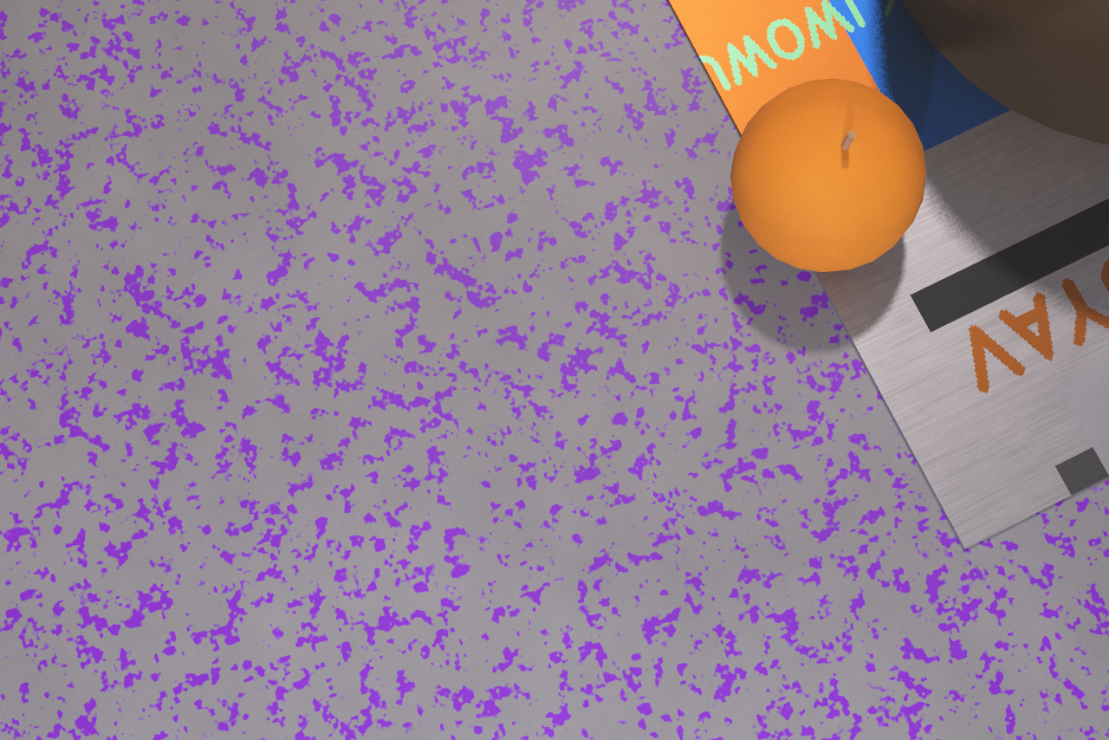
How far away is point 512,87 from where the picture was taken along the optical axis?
50.0 cm

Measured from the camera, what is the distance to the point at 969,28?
0.47 m

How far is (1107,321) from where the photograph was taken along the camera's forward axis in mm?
482

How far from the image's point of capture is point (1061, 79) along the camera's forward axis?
0.46 m

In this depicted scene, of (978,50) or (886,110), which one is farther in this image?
(978,50)

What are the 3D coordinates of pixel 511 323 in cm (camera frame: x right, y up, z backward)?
(-1.5, 1.6, -48.4)

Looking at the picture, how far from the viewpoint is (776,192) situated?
440mm

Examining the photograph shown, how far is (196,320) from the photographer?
1.590 feet

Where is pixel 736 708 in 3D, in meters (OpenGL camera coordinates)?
(0.059, -0.110, -0.460)

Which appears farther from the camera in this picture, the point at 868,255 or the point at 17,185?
the point at 17,185

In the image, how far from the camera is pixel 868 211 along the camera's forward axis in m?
0.44

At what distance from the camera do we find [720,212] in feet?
1.61

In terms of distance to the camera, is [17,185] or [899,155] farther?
[17,185]

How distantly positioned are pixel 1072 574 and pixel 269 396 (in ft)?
0.90

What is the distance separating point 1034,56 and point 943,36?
0.136 ft

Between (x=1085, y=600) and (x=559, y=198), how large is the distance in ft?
0.73

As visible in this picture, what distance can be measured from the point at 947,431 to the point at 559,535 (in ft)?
0.44

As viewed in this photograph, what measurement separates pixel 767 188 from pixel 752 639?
14.7 cm

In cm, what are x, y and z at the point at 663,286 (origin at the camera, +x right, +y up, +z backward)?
(3.7, 2.9, -48.6)

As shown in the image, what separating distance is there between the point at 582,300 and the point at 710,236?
0.05m

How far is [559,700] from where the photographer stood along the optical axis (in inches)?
18.13
